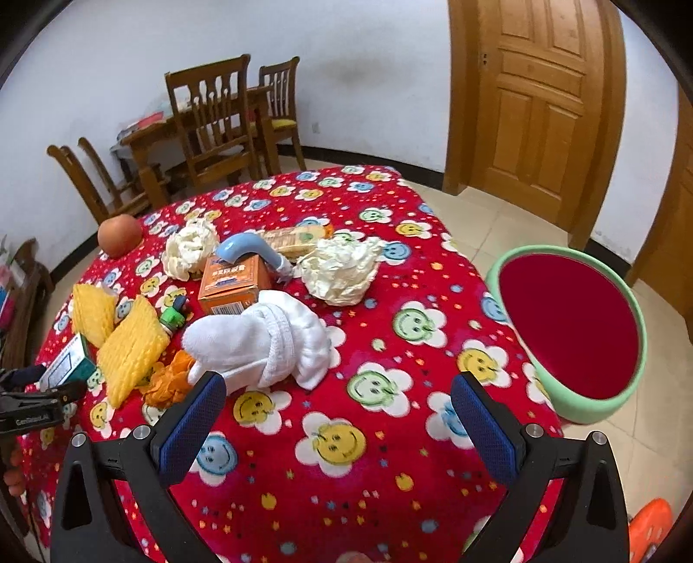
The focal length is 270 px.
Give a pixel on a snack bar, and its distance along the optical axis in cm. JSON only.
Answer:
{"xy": [299, 238], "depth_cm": 23.3}

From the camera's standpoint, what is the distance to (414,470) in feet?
0.39

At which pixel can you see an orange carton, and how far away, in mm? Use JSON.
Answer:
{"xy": [232, 282], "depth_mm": 166}

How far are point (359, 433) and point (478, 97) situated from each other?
1.82 metres

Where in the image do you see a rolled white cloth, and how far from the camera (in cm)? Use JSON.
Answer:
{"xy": [263, 341], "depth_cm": 12.5}

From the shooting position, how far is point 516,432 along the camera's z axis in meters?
0.06

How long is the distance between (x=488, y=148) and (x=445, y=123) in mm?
346

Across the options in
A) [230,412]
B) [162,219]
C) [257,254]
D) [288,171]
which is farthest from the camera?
[288,171]

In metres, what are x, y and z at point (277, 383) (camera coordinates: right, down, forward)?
(-0.040, 0.055, 0.161)

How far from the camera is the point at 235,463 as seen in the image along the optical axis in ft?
0.41

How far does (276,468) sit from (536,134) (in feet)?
5.98

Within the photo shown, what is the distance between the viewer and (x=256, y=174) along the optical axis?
129.3cm

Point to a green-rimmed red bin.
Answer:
(581, 409)

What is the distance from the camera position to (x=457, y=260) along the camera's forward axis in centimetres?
22.9

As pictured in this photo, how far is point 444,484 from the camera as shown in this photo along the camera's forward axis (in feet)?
0.36

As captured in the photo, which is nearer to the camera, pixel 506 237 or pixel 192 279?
pixel 192 279

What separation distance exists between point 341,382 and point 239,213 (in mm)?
275

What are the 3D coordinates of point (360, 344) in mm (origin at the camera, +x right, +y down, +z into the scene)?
(13, 32, 178)

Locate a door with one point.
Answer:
(537, 108)

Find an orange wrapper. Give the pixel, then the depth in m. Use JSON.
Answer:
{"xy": [168, 380], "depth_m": 0.129}

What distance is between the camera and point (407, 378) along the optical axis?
0.16 meters

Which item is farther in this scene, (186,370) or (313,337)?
(313,337)

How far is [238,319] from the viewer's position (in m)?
0.12
